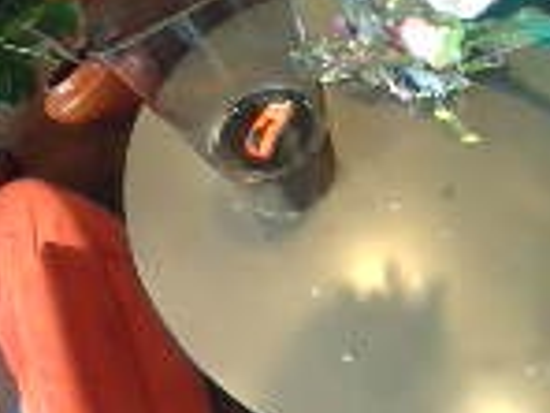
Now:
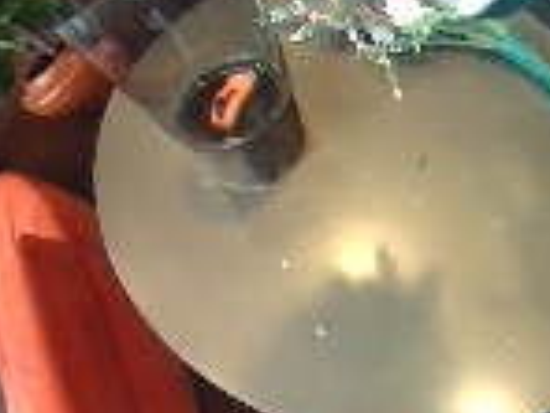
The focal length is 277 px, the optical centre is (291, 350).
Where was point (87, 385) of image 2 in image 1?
[107, 392]
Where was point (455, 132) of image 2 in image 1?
[479, 161]
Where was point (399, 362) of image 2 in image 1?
[420, 387]
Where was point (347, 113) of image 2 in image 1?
[375, 140]
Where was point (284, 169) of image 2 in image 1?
[315, 198]
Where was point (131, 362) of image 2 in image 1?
[151, 371]
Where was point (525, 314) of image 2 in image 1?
[542, 341]
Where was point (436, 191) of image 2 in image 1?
[460, 221]
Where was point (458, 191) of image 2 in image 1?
[482, 221]
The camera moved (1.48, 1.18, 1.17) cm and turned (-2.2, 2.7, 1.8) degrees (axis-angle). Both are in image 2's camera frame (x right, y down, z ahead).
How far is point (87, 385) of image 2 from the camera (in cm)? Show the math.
Match in image 1: (107, 392)
Lens distortion: too large to triangulate
Estimated depth ~ 61.3 cm
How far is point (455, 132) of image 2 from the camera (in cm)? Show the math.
Match in image 1: (479, 161)
Lens distortion: too large to triangulate
Estimated depth ~ 23.9 cm
